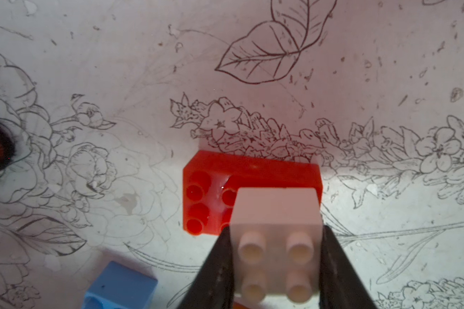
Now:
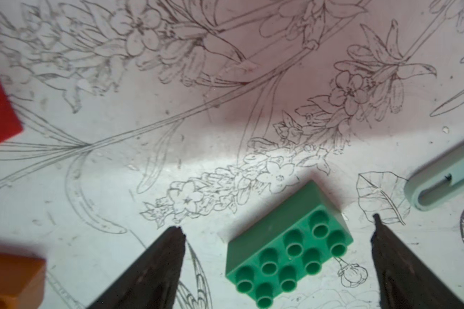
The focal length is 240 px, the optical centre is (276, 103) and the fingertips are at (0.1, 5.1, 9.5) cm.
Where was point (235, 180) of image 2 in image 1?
out of view
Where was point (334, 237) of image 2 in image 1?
out of view
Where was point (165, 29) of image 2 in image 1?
[460, 156]
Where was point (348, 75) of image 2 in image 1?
out of view
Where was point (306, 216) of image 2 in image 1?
out of view
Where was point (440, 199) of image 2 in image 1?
out of view
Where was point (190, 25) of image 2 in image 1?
out of view
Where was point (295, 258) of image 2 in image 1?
out of view
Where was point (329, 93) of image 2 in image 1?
out of view
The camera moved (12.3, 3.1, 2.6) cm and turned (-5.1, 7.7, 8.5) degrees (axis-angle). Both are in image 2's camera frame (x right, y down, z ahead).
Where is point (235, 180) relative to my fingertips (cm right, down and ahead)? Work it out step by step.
Match in image 1: out of view, so can't triangulate
Depth ≈ 13.0 cm
Right of the camera ≈ -2.2 cm
Down from the camera ≈ 3.9 cm
From the fingertips = (right, down, depth) − fingertips = (-2.2, 3.9, 13.0) − (0.1, 5.1, 9.5) = (-2.3, -1.2, 3.5) cm
Between the fingers? no
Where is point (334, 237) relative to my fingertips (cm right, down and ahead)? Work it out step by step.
Match in image 1: out of view, so can't triangulate
Depth ≈ 12.4 cm
Right of the camera ≈ 3.0 cm
Down from the camera ≈ 6.4 cm
From the fingertips = (right, down, depth) − fingertips = (3.0, 6.4, 12.4) − (0.1, 5.1, 9.5) = (2.9, 1.3, 2.9) cm
Between the fingers? no
